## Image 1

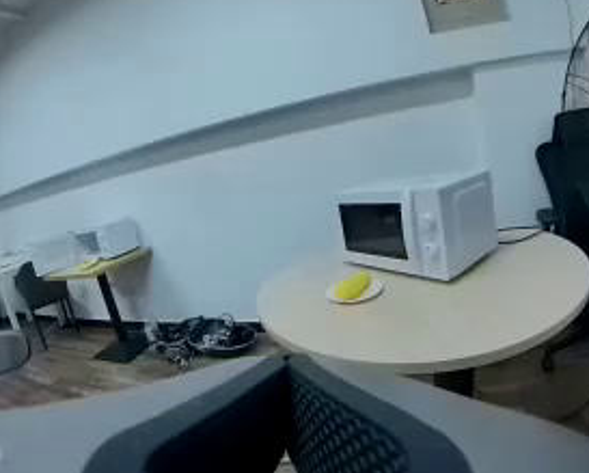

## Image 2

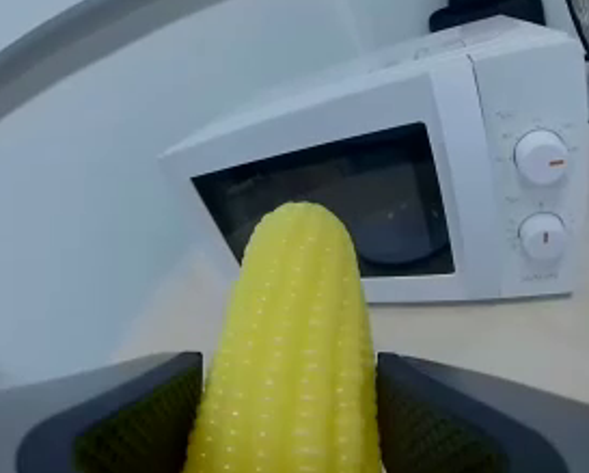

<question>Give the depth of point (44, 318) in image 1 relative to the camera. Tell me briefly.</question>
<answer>Roughly 3.19 m from the viewpoint.</answer>
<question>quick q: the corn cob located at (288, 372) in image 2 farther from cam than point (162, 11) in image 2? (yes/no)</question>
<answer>No.</answer>
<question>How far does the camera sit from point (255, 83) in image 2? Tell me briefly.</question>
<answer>Roughly 1.13 m from the viewpoint.</answer>
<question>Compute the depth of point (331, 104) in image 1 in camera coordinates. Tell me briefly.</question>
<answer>Depth: 1.83 m.</answer>
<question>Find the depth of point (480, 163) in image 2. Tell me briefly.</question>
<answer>The depth is 0.22 m.</answer>
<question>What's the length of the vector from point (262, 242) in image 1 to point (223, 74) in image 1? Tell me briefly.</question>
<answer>~1.11 m</answer>
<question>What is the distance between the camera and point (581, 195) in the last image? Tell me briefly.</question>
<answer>About 0.21 m.</answer>
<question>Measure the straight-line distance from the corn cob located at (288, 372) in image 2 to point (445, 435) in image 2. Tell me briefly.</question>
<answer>It's about 0.04 m.</answer>
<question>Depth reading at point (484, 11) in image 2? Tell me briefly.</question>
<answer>Roughly 0.97 m.</answer>
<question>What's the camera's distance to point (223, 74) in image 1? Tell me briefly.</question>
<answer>That's 1.81 m.</answer>
